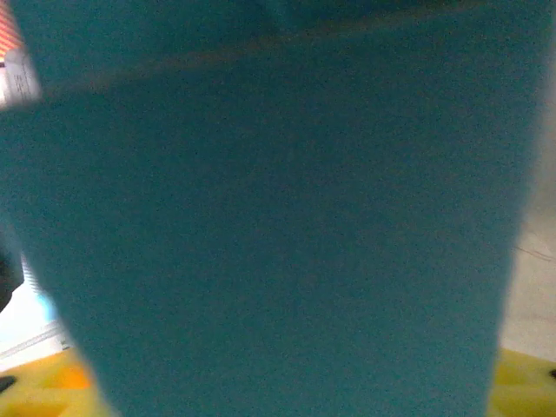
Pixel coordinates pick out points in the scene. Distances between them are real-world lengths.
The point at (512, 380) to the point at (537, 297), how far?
Estimated: 38 millimetres.
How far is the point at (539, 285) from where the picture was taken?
About 87 millimetres from the camera.
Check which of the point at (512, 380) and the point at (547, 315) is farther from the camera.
The point at (547, 315) is further.
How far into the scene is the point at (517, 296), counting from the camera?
94 millimetres, roughly.
